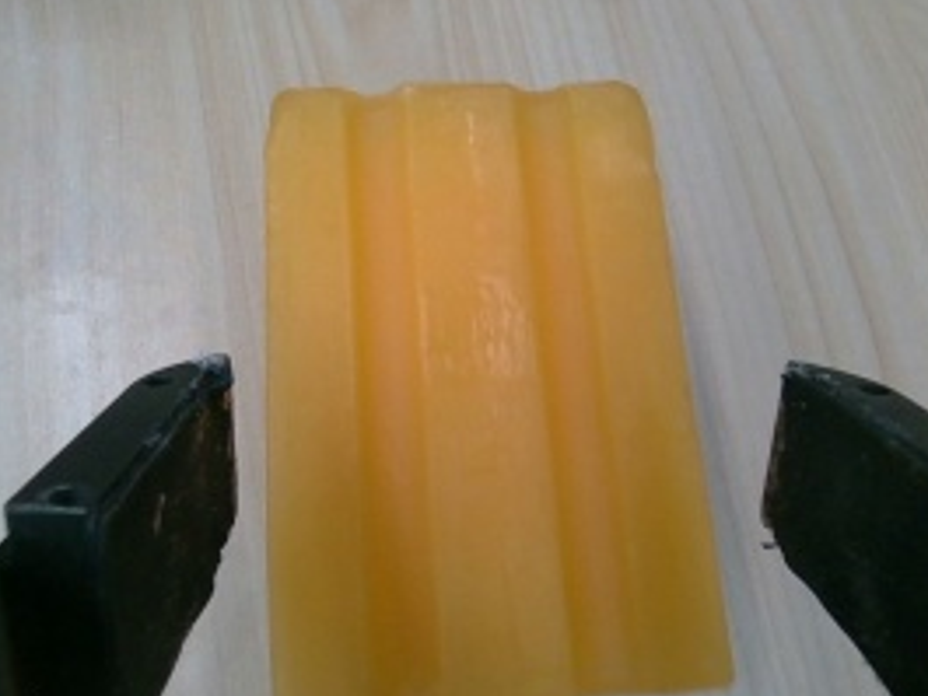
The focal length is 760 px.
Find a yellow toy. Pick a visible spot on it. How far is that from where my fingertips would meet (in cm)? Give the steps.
Where the fingertips would meet: pixel (486, 390), depth ≈ 11.2 cm
Yellow toy: pixel (481, 400), depth ≈ 12.4 cm
Forward = object depth − fingertip depth = 12.4 − 11.2 = 1.2 cm
Right of the fingertips ≈ 0.0 cm
Down from the fingertips ≈ 0.2 cm
Distance = √(forward² + right² + down²) = √(1.2² + 0.0² + 0.2²) = 1.2 cm
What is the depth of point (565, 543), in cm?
12.0
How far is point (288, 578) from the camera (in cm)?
11.6
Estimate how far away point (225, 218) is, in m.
0.23
